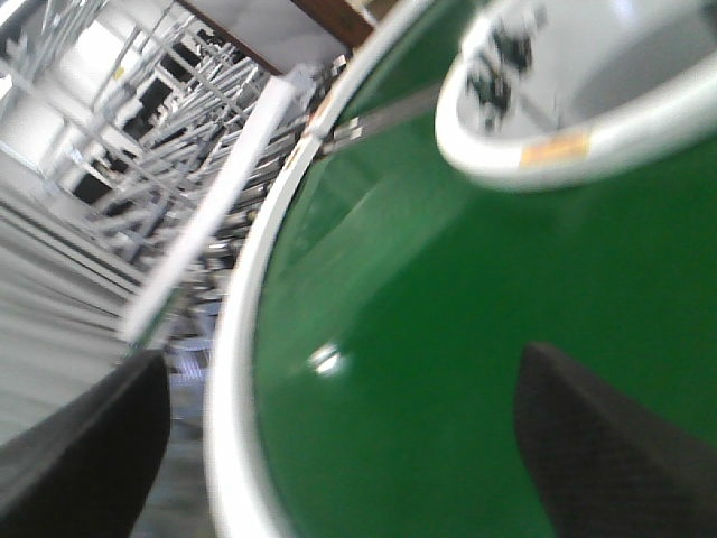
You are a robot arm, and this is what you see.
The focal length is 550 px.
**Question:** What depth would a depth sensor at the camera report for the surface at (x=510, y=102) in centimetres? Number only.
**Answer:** 90.8

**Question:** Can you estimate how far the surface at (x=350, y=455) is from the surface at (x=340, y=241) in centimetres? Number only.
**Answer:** 40.8

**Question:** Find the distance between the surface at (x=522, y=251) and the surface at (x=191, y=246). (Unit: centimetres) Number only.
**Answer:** 142.5

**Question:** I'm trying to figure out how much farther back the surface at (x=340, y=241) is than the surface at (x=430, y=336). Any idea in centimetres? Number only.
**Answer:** 33.0

